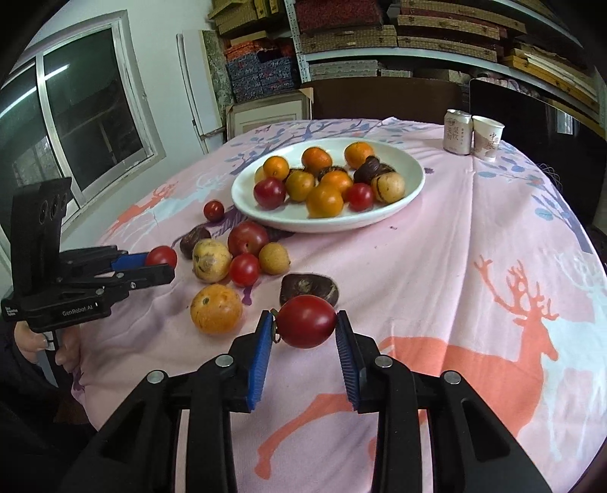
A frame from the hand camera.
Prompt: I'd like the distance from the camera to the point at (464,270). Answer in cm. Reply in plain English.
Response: The depth is 17.3 centimetres.

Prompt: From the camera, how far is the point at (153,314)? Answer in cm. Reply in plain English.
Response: About 19.8 centimetres.

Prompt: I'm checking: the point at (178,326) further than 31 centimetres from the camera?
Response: No

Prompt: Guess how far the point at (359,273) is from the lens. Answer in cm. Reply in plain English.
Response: Approximately 19.9 centimetres.

